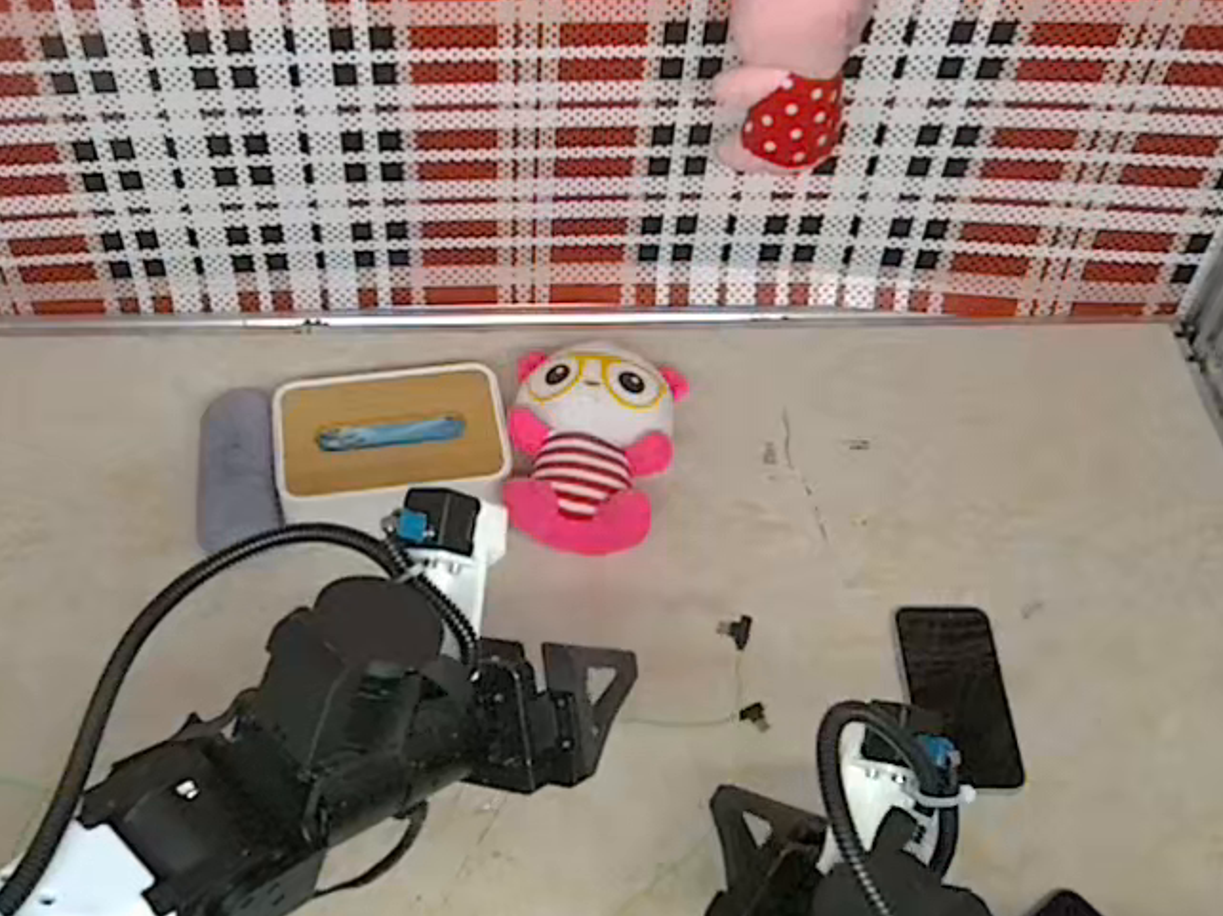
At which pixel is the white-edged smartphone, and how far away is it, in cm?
(934, 642), 99.4 cm
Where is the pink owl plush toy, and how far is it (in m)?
(595, 421), 1.084 m
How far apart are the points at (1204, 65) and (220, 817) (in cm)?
94.8
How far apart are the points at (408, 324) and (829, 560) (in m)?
0.455
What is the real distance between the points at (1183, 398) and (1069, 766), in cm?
39.4
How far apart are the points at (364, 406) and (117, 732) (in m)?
0.538
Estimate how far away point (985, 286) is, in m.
1.254
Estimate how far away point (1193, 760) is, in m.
0.968
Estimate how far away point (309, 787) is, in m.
0.568
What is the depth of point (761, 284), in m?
1.277
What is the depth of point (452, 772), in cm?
65.6
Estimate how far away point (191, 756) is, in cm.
59.2
